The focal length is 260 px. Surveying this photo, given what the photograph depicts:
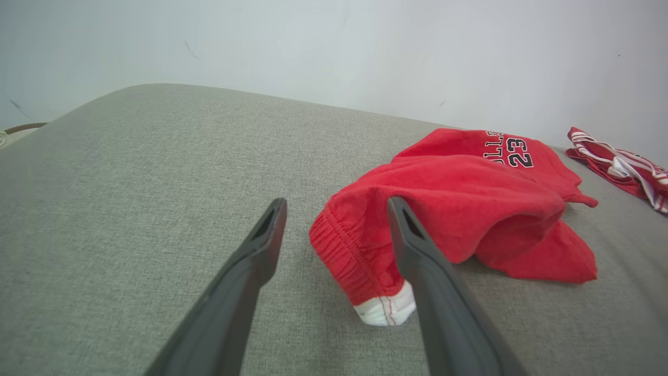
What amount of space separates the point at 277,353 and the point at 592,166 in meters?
0.517

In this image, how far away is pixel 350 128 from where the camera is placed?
32.3 cm

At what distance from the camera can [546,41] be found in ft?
1.664

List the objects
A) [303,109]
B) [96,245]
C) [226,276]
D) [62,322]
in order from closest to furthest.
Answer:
1. [226,276]
2. [62,322]
3. [96,245]
4. [303,109]

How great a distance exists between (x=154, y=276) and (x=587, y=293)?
0.305 m

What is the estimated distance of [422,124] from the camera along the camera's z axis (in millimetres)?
404

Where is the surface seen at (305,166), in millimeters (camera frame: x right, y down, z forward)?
(-24, -12, 237)

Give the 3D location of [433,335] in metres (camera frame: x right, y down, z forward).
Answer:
(0.026, 0.039, 0.062)

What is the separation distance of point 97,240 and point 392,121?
352 mm

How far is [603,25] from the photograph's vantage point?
488 millimetres

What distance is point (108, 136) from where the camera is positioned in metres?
0.239

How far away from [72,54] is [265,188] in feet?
2.003

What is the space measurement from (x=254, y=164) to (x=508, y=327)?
22.3cm

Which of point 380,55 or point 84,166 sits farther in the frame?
point 380,55

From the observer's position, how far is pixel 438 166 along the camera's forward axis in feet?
0.503

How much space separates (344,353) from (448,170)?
118 millimetres

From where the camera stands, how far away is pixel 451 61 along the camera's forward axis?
52.8 centimetres

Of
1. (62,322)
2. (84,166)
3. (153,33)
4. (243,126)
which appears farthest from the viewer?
(153,33)

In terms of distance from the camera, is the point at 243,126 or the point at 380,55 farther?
the point at 380,55

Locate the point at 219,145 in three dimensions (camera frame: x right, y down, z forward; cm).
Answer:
(-10.7, -3.4, 24.5)

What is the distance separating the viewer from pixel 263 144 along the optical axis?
0.841ft

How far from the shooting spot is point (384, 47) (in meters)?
0.509

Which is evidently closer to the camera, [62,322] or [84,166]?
[62,322]
